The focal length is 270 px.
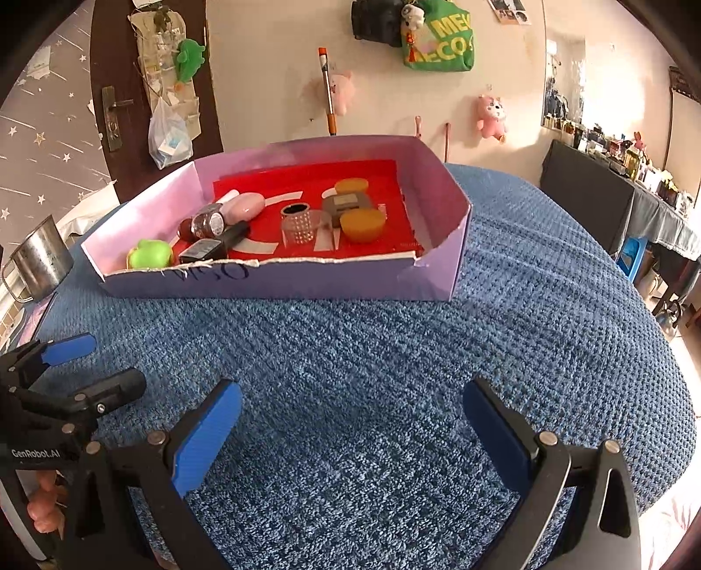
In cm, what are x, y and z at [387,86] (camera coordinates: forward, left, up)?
(94.7, -17.3, 102.6)

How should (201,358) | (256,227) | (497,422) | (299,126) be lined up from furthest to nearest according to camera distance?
(299,126) > (256,227) > (201,358) > (497,422)

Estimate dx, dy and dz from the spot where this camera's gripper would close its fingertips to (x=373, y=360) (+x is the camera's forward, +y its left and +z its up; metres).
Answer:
(0.013, -0.011, 0.006)

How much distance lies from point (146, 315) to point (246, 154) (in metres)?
0.245

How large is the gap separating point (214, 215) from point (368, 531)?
0.282 metres

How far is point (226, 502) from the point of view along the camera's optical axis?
3.45 inches

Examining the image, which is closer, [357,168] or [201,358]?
[201,358]

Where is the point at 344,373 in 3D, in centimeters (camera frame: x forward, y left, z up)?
(13.7, 0.3, -3.6)

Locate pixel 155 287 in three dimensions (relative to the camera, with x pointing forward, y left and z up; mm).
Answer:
(173, 156, 14)

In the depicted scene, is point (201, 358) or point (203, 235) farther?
point (203, 235)

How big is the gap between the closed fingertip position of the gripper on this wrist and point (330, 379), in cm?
1.3

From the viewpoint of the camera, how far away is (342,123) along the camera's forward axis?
1.098 meters

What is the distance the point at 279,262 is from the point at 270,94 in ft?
4.582

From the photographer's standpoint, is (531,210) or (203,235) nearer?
(203,235)

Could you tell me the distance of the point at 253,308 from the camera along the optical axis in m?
0.173

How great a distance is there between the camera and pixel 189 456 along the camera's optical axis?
6.1 cm

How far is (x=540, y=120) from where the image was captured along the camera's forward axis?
0.908 m

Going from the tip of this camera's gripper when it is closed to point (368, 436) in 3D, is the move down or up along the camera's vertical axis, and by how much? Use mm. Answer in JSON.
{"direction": "down", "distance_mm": 23}

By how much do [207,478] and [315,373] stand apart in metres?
0.081

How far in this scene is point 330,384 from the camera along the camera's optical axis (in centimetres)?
13.3

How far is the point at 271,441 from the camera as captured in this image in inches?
4.38

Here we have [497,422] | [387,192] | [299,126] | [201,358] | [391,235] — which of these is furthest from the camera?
[299,126]

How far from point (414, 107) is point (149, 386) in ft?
4.589

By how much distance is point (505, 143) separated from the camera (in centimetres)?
104.6

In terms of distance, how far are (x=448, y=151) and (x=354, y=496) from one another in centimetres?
144.2

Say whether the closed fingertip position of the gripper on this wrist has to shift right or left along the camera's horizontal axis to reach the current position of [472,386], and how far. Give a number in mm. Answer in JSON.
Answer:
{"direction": "right", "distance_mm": 46}

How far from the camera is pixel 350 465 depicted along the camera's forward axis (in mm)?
102
